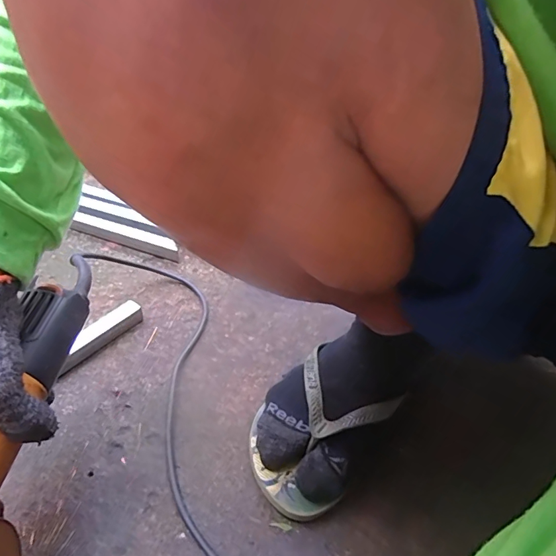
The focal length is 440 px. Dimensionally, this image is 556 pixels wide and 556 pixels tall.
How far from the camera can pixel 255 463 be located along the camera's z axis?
363 millimetres

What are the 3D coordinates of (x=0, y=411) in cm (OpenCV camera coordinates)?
(-17.5, 8.4, 24.9)

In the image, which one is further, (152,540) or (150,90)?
(152,540)

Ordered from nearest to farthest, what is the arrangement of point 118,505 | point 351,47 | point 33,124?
point 351,47, point 33,124, point 118,505

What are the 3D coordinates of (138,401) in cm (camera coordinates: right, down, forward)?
(-14.4, 12.7, 42.0)

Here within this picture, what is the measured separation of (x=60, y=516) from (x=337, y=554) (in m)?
0.226

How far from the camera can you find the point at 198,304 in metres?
0.541

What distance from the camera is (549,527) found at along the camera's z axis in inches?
6.60

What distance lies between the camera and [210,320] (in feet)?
1.703

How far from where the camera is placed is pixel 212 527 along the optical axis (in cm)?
32.8

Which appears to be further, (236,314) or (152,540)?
(236,314)

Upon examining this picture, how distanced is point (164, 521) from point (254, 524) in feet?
0.244

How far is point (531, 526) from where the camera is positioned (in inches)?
6.84

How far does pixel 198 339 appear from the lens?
49.1cm

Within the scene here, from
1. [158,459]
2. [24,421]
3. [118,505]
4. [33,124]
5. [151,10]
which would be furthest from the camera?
[158,459]

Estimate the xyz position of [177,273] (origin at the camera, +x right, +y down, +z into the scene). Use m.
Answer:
(-0.139, -0.003, 0.591)

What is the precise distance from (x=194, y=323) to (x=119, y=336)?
0.089m

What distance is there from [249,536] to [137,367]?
0.216 meters

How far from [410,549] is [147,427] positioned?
0.248m

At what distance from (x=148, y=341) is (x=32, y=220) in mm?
218

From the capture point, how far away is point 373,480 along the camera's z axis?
0.377 metres

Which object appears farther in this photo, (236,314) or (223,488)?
(236,314)

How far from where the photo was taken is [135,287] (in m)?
0.565
